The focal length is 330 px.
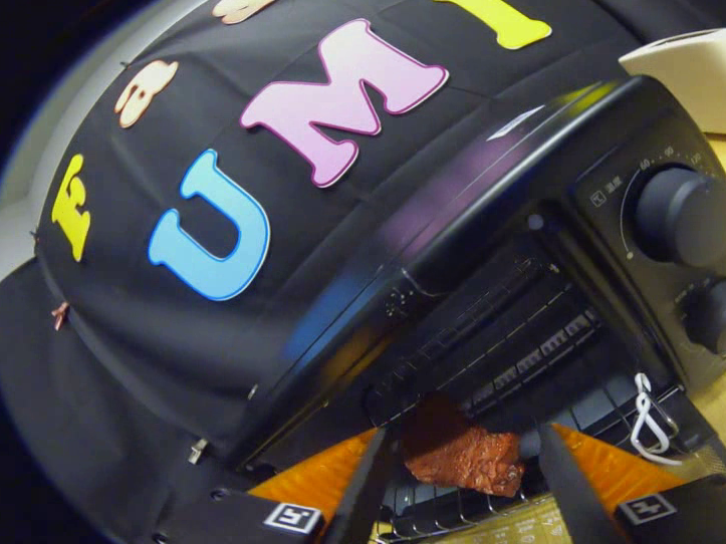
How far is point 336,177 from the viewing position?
61.3 cm

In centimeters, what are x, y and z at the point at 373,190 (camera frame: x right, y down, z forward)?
(1.2, -17.7, 60.8)

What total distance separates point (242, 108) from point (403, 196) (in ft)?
1.41

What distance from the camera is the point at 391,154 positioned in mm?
582

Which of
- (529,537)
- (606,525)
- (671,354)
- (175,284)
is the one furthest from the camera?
(175,284)

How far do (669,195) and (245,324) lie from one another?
2.537 ft

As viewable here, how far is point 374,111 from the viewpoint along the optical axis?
563 mm

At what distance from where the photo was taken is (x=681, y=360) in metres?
0.09

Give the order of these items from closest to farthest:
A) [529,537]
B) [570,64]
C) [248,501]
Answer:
[248,501]
[529,537]
[570,64]

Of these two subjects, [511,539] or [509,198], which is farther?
[511,539]

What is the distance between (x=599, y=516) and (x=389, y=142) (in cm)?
63.9

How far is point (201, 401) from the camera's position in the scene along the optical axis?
78.1 centimetres

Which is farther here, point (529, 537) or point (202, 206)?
point (202, 206)

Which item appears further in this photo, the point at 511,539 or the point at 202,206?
the point at 202,206

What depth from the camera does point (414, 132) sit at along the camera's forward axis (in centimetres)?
56.3

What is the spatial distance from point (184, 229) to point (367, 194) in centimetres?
44.2

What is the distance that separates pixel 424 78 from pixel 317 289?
0.53 metres

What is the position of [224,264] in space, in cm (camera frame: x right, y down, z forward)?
(-31.6, -2.5, 69.8)

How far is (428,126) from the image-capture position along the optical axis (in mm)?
554

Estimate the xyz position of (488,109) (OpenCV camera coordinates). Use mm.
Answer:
(209, -361, 522)

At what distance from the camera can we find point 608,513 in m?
0.04

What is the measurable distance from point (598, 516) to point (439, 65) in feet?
2.35

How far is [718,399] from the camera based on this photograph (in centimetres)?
8.8
